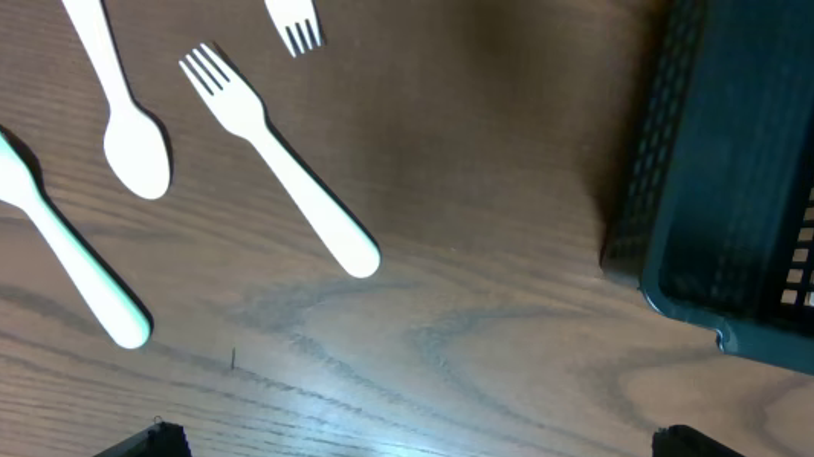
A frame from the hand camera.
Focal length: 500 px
From the camera's view, does putting your hand on the right side of the fork near (5, 178) and pushing move the fork near (5, 178) toward the spoon near (138, 155)? -> no
When the wrist drifts right in the image from above the spoon near (138, 155), is it going away from or toward the fork near (5, 178)? -> away from
